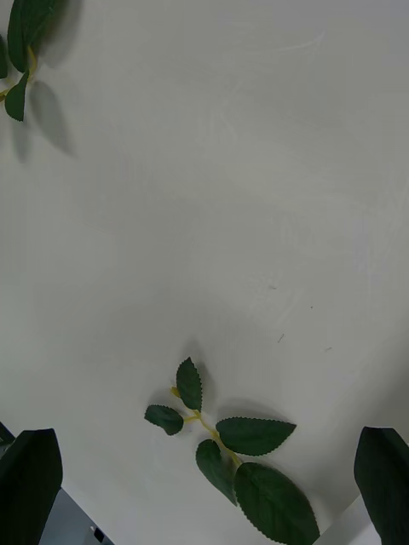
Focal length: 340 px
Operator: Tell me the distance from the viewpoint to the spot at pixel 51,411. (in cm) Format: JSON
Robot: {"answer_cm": 37.1}
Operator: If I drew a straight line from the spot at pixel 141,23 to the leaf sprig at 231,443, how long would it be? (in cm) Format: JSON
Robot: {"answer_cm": 29.6}
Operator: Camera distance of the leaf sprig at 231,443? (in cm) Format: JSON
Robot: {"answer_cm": 24.4}
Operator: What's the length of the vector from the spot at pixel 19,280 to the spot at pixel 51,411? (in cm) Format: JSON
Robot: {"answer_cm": 15.1}
